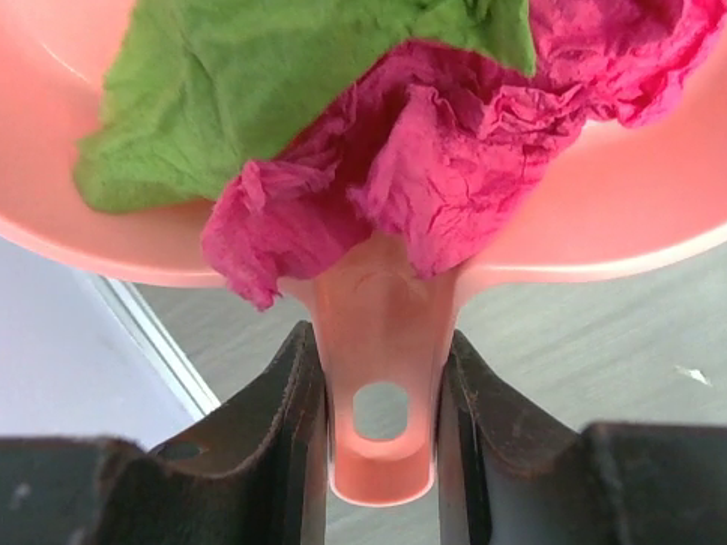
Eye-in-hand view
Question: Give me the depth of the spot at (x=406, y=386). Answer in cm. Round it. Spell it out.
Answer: Twelve centimetres.

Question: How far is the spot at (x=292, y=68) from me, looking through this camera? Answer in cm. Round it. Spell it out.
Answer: Eight centimetres.

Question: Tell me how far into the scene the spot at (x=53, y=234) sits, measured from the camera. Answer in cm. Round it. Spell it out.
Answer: Ten centimetres.

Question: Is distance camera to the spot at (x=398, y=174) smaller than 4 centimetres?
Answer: No.

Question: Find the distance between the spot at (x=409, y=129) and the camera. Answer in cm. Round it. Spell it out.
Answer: Eight centimetres.

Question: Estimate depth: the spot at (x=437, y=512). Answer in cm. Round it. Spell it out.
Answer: Forty-five centimetres.

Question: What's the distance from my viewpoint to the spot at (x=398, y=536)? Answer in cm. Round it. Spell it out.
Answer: Forty-seven centimetres.

